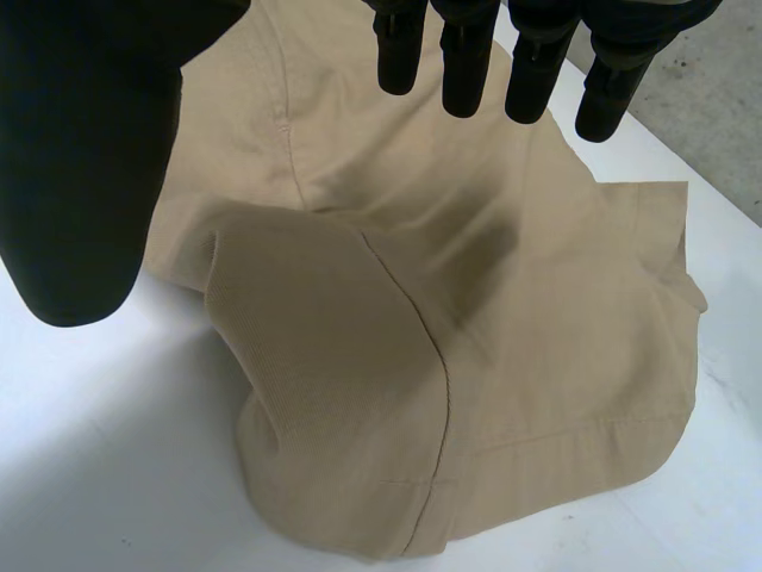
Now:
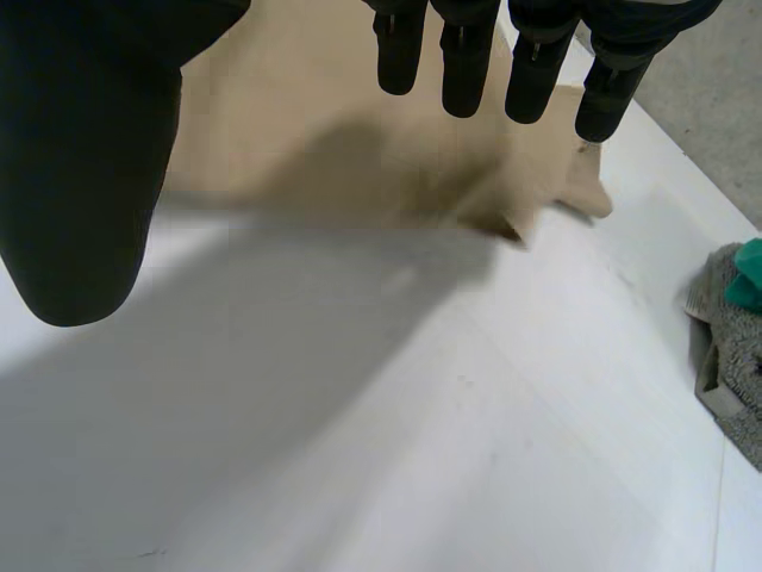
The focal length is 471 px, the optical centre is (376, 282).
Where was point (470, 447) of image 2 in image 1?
out of view
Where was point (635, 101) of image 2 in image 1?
[697, 174]
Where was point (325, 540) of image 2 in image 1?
out of view
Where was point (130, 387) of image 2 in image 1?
[245, 548]
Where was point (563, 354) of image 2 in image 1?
[664, 474]
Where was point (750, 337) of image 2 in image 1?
out of view
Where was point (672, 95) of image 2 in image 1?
[737, 167]
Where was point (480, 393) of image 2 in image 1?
[584, 529]
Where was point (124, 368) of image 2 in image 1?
[239, 526]
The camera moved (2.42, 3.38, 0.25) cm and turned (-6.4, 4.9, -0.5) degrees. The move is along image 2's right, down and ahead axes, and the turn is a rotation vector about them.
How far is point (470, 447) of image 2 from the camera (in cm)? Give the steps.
Same point in image 1: out of view, so can't triangulate
Depth by eye ~ 20.5 cm
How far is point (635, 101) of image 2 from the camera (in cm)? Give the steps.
Same point in image 1: (697, 174)
Lens distortion: small
Corrected for the turn = (697, 174) rotated by (6.4, -4.9, 0.5) degrees = (651, 127)
Shift in y = 127 - 101 = 26 px
Pixels from centre = 127 - 282 = -155 px
Depth = (focal length * move down - pixels from centre * move ahead) / shift = (471 * 3.38 - (-155) * 0.25) / 26 = (1591.98 - (-38.75)) / 26 = 1630.73 / 26 = 62.7 cm
